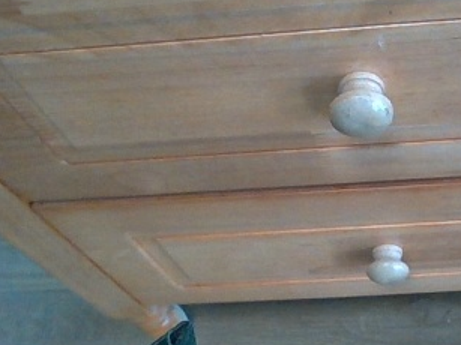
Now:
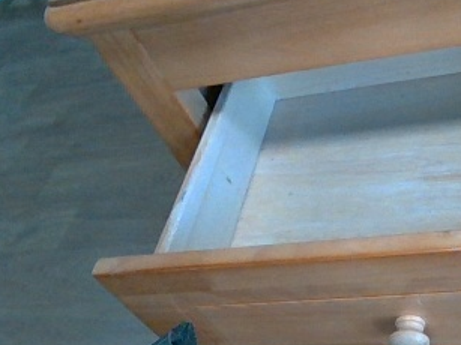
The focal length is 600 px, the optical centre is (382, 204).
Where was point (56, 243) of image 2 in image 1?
out of view
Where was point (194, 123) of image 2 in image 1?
out of view
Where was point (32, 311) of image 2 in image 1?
out of view
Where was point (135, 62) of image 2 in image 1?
out of view
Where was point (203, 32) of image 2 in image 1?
out of view
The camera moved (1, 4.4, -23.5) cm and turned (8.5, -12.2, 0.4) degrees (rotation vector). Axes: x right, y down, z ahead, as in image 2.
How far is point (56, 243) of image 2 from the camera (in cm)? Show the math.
In image 1: out of view, so can't triangulate
Estimated depth: about 101.0 cm
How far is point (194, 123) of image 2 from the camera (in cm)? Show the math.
In image 1: out of view, so can't triangulate
Estimated depth: about 49.2 cm
